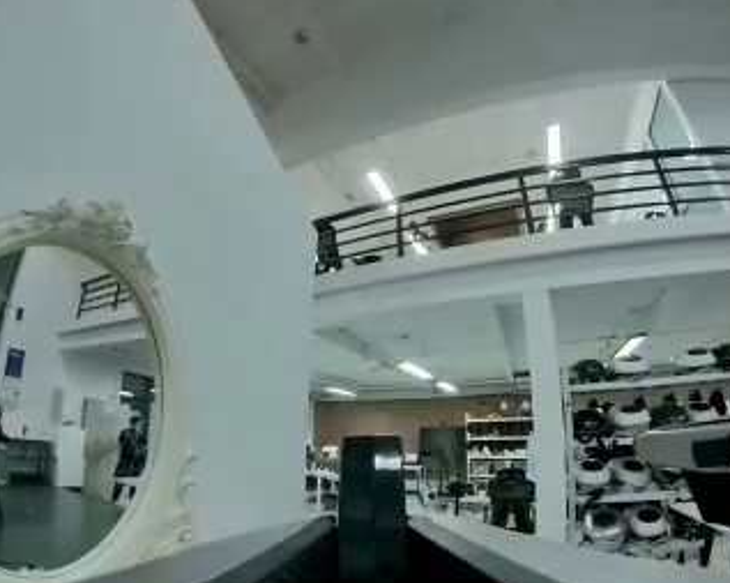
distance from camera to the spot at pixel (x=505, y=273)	2.84 metres.
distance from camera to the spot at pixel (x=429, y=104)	3.97 metres.
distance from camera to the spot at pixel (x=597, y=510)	2.02 metres.
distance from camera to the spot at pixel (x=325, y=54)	4.19 metres.
